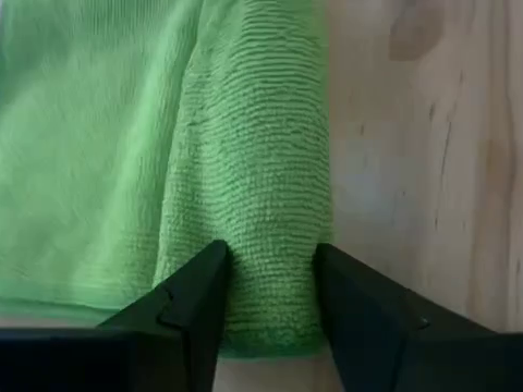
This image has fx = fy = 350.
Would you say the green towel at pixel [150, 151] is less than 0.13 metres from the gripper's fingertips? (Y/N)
Y
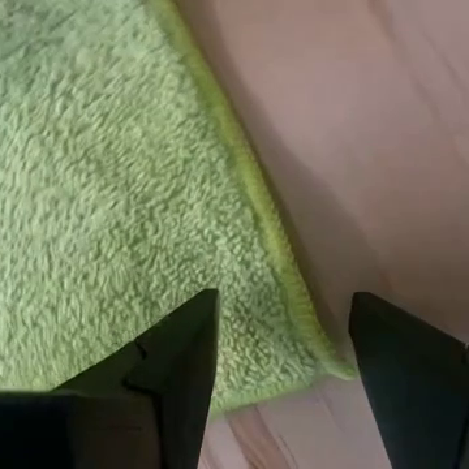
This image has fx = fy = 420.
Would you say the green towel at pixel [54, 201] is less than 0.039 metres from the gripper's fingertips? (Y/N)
N
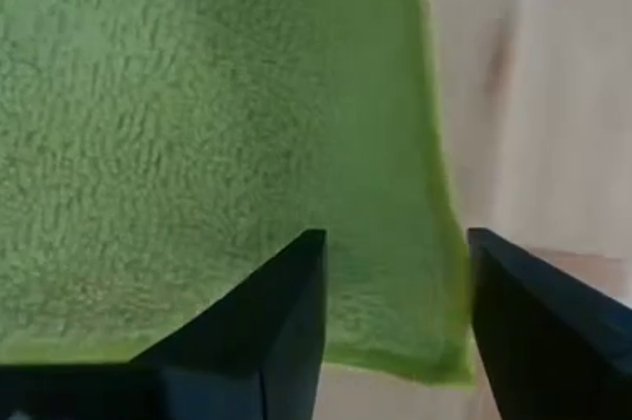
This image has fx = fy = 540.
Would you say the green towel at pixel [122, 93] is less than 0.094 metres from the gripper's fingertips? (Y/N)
Y
